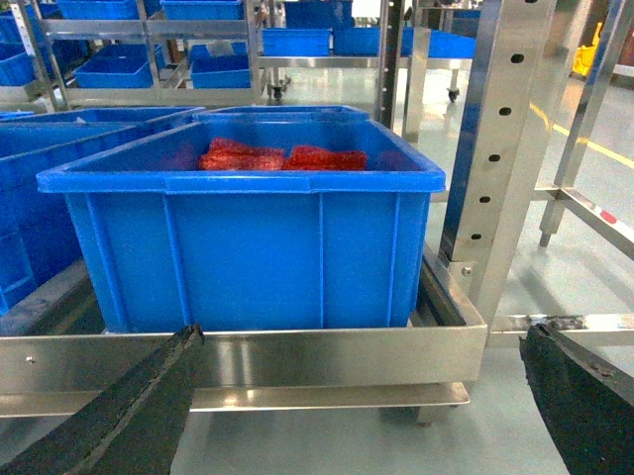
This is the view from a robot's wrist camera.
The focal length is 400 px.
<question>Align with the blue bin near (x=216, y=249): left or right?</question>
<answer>Left.</answer>
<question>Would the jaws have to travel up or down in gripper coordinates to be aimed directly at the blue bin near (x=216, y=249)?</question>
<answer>Down.</answer>
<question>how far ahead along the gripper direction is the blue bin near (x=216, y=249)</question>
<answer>About 9.3 inches.</answer>
